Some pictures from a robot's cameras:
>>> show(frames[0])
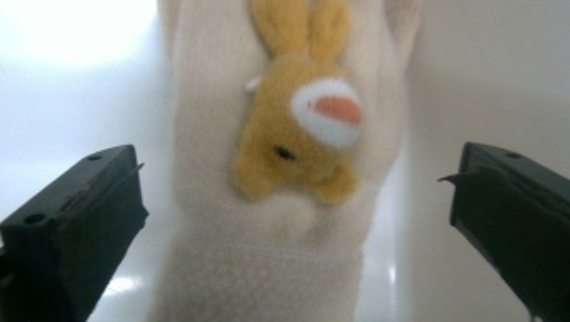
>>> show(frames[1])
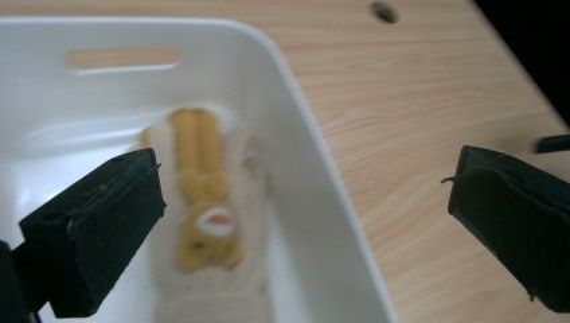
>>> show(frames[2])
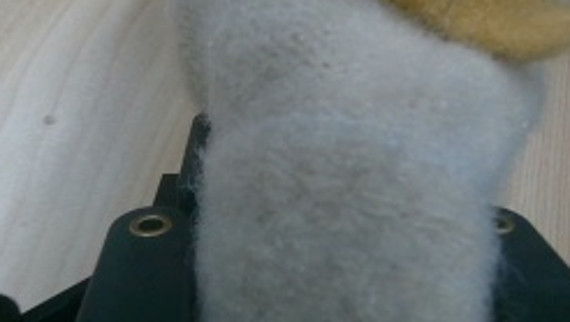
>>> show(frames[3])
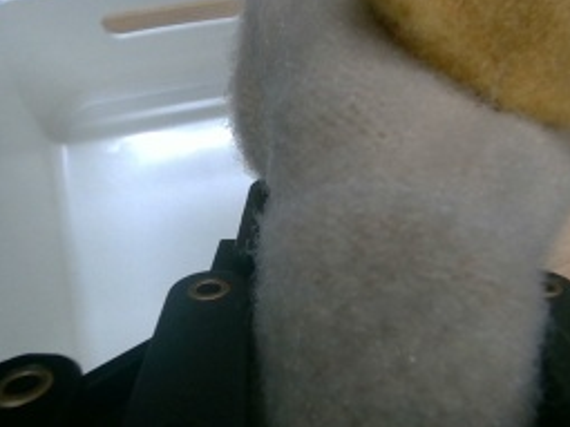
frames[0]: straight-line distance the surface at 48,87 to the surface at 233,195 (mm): 85
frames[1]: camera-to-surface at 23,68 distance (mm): 185
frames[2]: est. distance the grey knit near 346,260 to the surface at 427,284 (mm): 10
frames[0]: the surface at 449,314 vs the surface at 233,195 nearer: surface at 233,195
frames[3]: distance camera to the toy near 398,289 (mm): 62
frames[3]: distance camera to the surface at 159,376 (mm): 63
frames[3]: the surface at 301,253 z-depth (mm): 67
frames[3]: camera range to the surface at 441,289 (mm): 61
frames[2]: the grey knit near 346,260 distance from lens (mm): 63
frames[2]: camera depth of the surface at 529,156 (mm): 222
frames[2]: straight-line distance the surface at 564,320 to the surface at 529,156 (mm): 175
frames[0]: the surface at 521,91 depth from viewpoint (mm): 192
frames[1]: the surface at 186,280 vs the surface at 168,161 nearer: surface at 186,280
